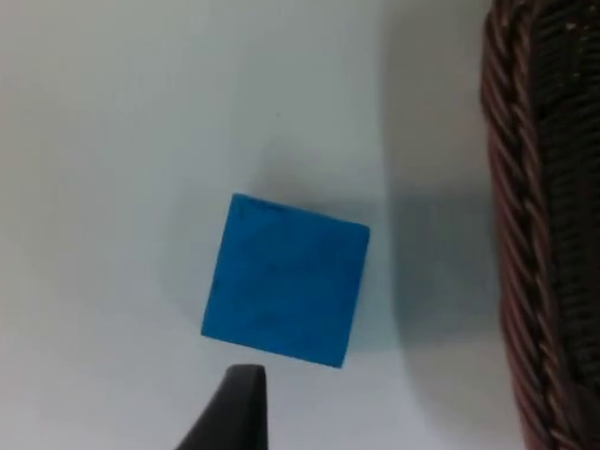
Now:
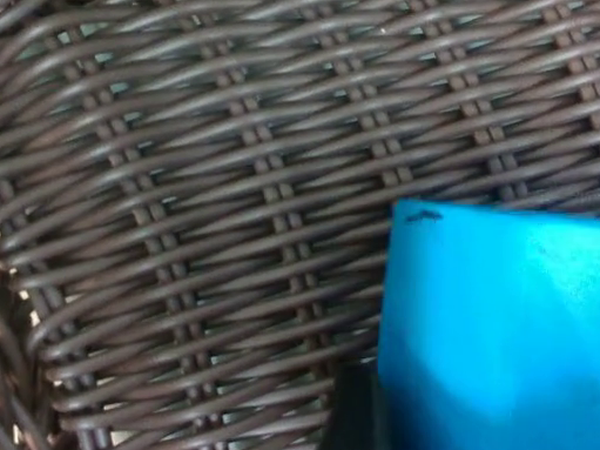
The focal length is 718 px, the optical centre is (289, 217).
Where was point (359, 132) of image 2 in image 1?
out of view
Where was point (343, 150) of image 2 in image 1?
out of view
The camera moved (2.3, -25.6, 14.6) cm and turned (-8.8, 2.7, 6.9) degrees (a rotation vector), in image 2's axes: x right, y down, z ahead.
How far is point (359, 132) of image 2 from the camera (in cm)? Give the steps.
In image 1: out of view, so can't triangulate
Depth ≈ 13.4 cm
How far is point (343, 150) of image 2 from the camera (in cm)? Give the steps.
In image 1: out of view, so can't triangulate
Depth ≈ 13.4 cm
